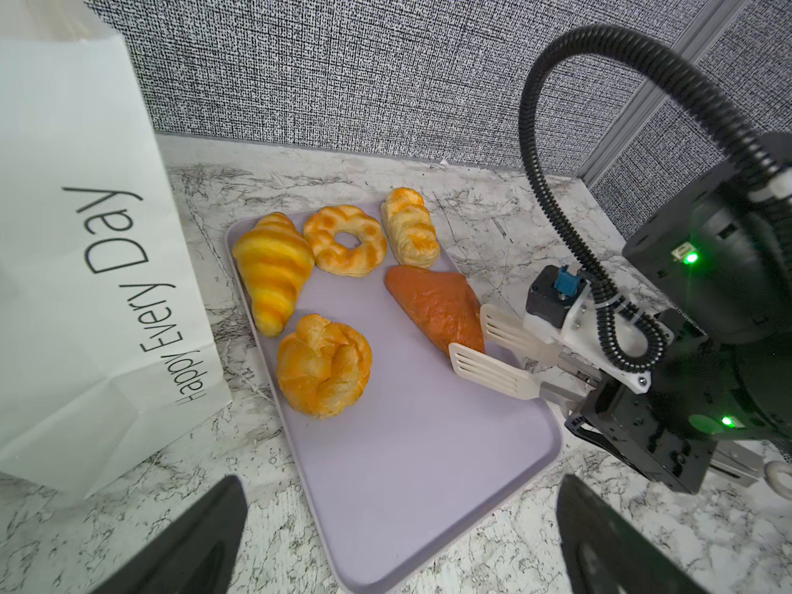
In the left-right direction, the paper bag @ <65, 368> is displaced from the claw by 6.2 in to the left.
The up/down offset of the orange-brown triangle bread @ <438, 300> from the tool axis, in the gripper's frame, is 3.1 in down.
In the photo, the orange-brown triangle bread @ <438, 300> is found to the right of the gripper.
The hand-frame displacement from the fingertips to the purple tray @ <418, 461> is 0.9 in to the right, 7.1 in down and 6.3 in forward.
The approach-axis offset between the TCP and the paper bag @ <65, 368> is 2.7 in.
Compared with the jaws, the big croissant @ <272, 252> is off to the left.
